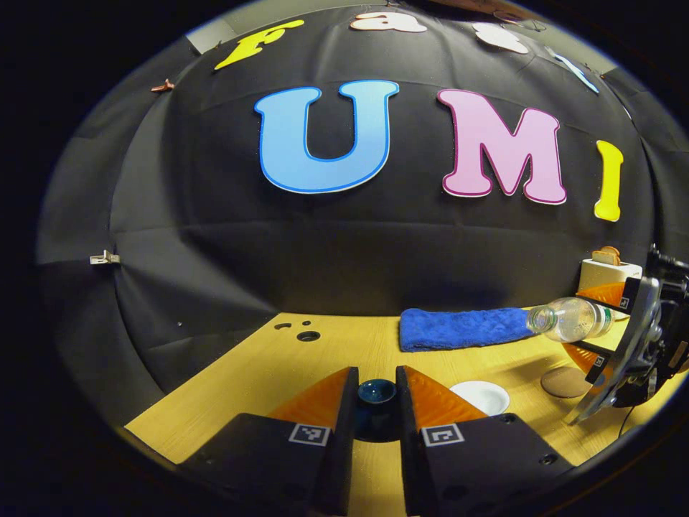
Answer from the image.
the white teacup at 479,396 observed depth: 7.7 inches.
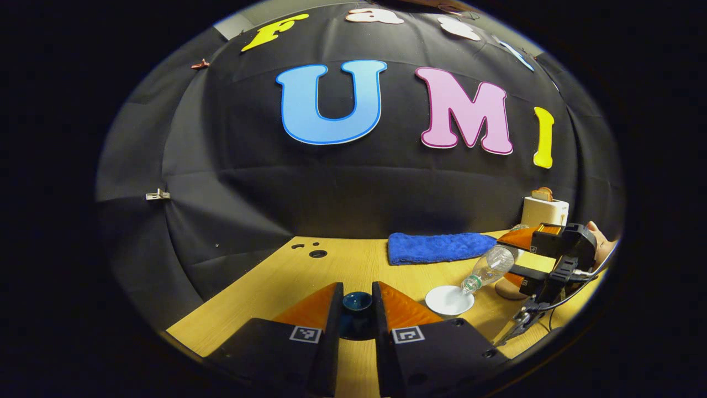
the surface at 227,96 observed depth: 15.1 inches.
